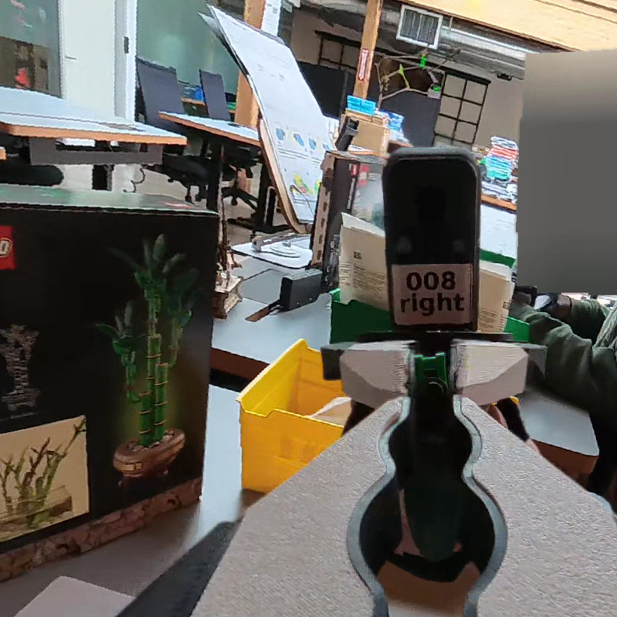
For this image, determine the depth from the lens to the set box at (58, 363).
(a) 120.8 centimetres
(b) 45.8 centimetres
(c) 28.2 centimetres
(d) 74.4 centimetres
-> b
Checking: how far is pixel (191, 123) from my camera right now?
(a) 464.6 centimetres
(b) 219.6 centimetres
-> a
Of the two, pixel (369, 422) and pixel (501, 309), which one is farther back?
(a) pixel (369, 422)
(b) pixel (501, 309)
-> b
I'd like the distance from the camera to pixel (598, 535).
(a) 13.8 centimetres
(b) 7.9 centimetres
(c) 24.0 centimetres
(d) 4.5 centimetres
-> b
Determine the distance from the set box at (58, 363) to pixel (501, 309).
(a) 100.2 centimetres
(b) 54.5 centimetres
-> b
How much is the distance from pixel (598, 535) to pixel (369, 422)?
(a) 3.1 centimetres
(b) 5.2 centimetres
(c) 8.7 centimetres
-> b
